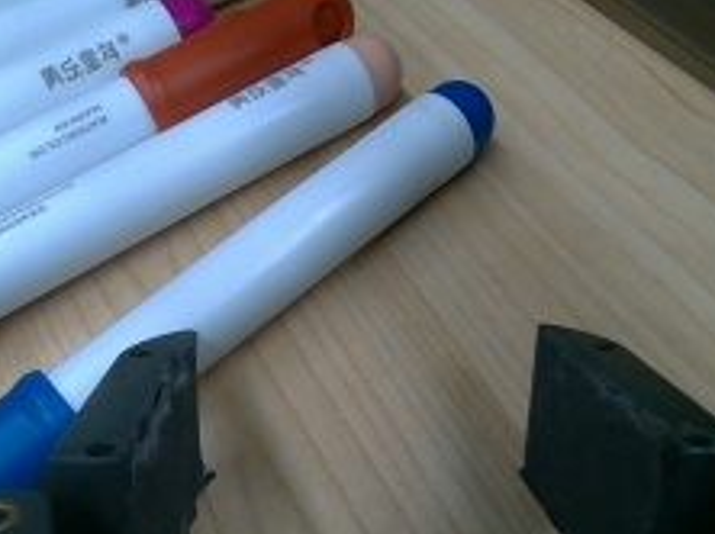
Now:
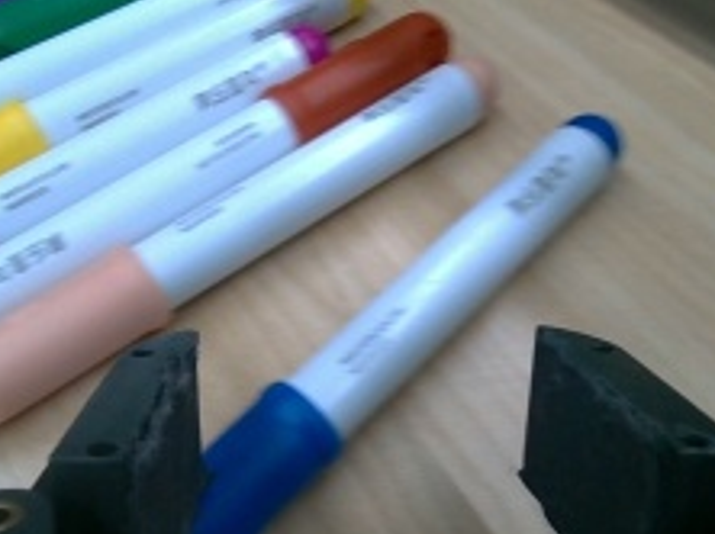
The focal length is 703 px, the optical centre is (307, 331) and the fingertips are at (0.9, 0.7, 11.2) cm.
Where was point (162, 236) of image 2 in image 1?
out of view
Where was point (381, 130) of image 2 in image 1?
[249, 118]
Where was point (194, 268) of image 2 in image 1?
[12, 277]
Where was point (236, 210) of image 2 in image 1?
[64, 210]
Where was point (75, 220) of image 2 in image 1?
out of view
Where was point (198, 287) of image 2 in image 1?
[19, 299]
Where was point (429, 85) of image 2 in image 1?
[314, 66]
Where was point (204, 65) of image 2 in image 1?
[61, 34]
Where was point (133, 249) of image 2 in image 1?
out of view
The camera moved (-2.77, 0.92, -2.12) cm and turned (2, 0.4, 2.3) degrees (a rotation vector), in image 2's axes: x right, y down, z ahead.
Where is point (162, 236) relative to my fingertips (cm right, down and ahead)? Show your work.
Same point in image 1: out of view, so can't triangulate
Depth by eye: about 13.4 cm
Right of the camera = (x - centre x) * depth / focal length = (162 - 307) * 13.4 / 703 = -2.8 cm
Down from the camera = (y - centre y) * depth / focal length = (236 - 331) * 13.4 / 703 = -1.8 cm
Offset = (right, down, depth) - fingertips = (-2.8, -1.8, 13.4) - (0.9, 0.7, 11.2) = (-3.7, -2.5, 2.2) cm
Between the fingers? no
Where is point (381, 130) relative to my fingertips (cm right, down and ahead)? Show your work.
Same point in image 1: (249, 118)
Lens distortion: small
Without the rotation = (249, 118) rotated by (-2, -0.4, -2.3) degrees = (237, 147)
Parallax in x = 237 - 381 = -144 px
Pixels from centre = 237 - 307 = -70 px
Depth = (focal length * move right - pixels from centre * move ahead) / parallax = (703 * (-2.77) - (-70) * (-2.12)) / (-144) = (-1947.31 - 148.4) / (-144) = -2095.71 / (-144) = 14.6 cm
Right of the camera = (x - centre x) * depth / focal length = (381 - 307) * 14.6 / 703 = 1.5 cm
Down from the camera = (y - centre y) * depth / focal length = (130 - 331) * 14.6 / 703 = -4.2 cm
Offset = (right, down, depth) - fingertips = (1.5, -4.2, 14.6) - (0.9, 0.7, 11.2) = (0.6, -4.9, 3.4) cm
Between the fingers? no
